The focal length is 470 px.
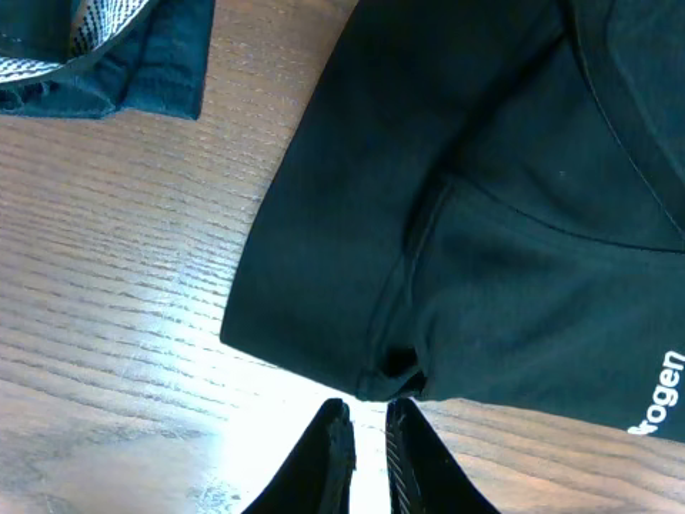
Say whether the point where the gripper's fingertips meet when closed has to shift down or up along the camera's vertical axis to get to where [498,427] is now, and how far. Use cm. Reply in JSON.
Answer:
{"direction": "down", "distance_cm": 4.6}

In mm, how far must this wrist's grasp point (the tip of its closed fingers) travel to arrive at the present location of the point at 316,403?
117

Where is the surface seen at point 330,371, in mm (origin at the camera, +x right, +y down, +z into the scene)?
(-5, 49, 196)

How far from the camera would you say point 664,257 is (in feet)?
0.598

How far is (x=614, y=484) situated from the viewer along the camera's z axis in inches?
8.80

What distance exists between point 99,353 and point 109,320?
0.015 m

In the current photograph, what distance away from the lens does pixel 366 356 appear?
19.4 centimetres

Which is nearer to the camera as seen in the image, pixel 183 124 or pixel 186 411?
pixel 183 124

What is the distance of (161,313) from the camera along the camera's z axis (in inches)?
7.68

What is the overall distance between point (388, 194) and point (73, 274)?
13.0cm

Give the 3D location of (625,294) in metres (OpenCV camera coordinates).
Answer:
(0.117, 0.016, 0.184)

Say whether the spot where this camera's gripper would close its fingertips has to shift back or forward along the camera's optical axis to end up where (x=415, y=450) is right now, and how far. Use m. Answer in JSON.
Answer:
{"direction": "back", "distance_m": 0.024}

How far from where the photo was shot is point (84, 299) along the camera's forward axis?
19.2cm

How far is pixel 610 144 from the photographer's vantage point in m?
0.174

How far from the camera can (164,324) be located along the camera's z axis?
0.196 m

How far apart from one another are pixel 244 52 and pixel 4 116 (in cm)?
9.1

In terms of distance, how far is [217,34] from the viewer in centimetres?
17.3

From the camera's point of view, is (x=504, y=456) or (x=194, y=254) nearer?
(x=194, y=254)

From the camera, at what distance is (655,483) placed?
0.224 m

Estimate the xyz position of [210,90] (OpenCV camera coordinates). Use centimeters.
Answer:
(-4.9, -6.2, 17.7)

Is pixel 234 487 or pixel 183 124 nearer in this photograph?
pixel 183 124

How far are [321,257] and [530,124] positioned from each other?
9.6 centimetres

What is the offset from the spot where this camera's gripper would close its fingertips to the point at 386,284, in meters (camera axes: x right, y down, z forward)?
(0.013, -0.022, 0.096)

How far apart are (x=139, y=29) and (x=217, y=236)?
0.251 feet

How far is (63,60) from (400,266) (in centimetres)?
12.8
